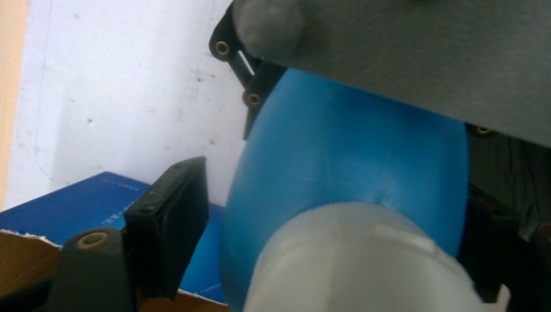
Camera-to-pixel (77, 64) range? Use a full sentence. The distance from the camera to pixel (77, 64) is 337 mm.
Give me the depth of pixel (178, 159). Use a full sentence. Pixel (178, 159) has a depth from the camera of 361 mm.
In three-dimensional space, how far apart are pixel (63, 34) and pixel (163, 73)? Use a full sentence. Measured point to point, pixel (63, 34) and pixel (163, 73) are 124 mm apart.
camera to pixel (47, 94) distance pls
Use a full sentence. Relative to the camera, pixel (47, 94) sits at a depth of 346 mm.
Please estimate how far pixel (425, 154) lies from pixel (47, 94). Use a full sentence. Pixel (425, 154) and pixel (47, 94) sit about 430 mm from each other.
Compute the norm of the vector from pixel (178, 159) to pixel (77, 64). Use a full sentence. The straight-line distance between pixel (178, 159) and pixel (77, 64) is 164 mm.
